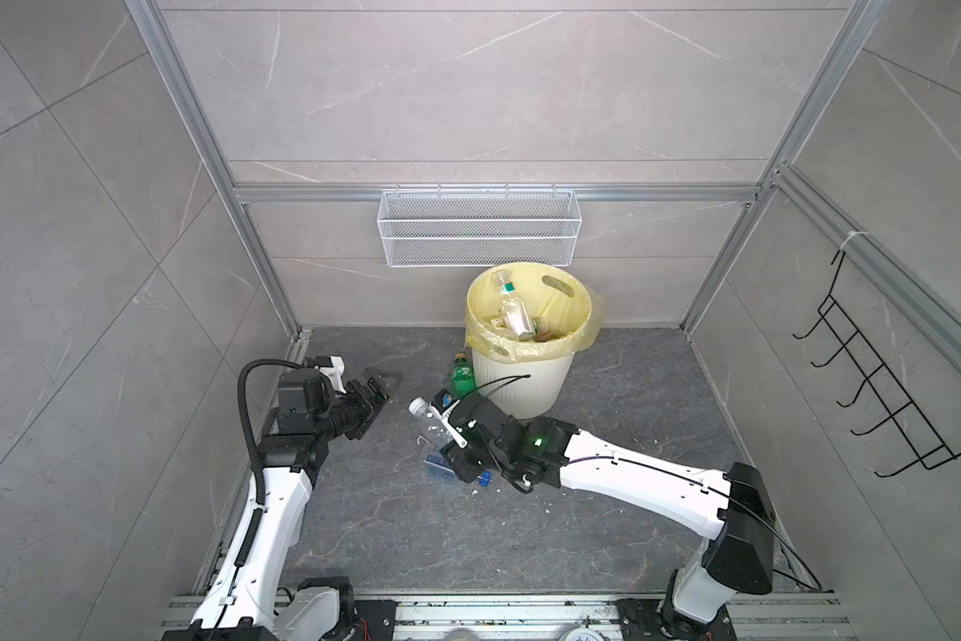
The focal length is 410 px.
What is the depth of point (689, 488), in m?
0.454
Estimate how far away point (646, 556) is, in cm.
82.8
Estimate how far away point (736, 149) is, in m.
0.881
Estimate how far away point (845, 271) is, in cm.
76.1
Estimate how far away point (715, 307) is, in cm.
117.9
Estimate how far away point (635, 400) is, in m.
1.077
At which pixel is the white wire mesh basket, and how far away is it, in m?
(404, 230), 0.908 m
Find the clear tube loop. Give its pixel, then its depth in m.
(462, 632), 0.770 m
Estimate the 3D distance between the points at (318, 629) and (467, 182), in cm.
87.8
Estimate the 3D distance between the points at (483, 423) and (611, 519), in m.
0.500
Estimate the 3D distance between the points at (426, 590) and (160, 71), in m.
1.070
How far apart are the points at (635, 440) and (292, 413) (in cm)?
77.2
